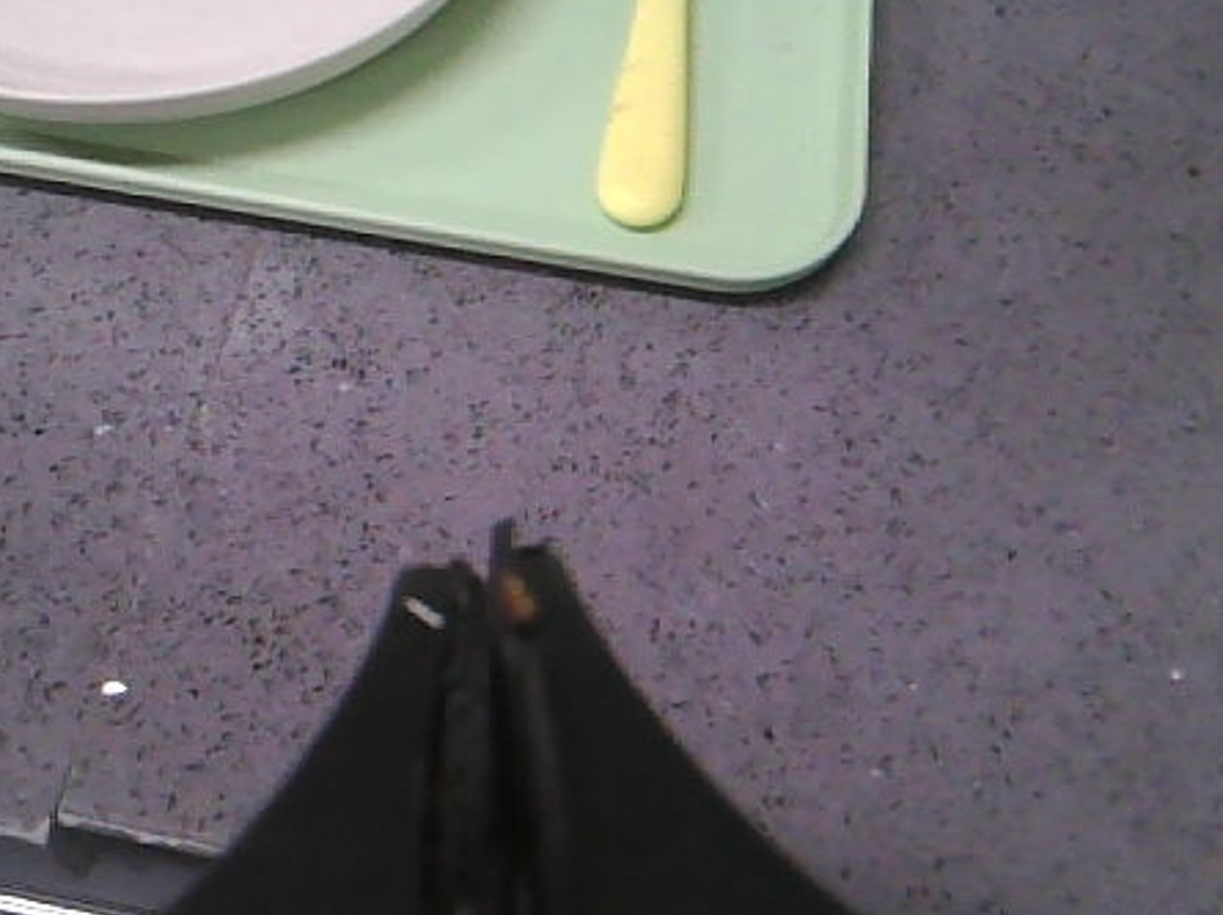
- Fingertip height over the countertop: 6 inches
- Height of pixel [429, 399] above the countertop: 0 inches
